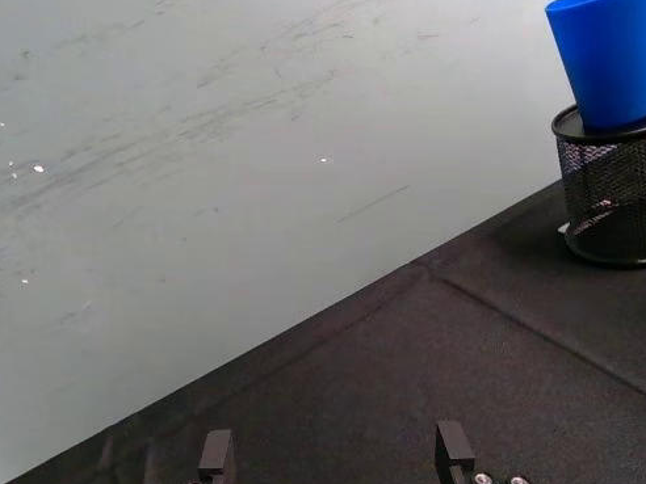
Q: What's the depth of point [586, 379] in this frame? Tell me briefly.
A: Point [586, 379] is at a depth of 29.2cm.
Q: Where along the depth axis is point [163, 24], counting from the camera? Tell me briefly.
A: Relative to the camera, point [163, 24] sits at a depth of 59.2cm.
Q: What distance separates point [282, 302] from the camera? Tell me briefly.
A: Point [282, 302] is at a depth of 75.3cm.
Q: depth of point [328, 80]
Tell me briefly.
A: Point [328, 80] is at a depth of 67.3cm.
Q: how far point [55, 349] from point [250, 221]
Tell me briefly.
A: The vector from point [55, 349] to point [250, 221] has a length of 30.6cm.
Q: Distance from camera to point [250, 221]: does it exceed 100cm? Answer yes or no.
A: no
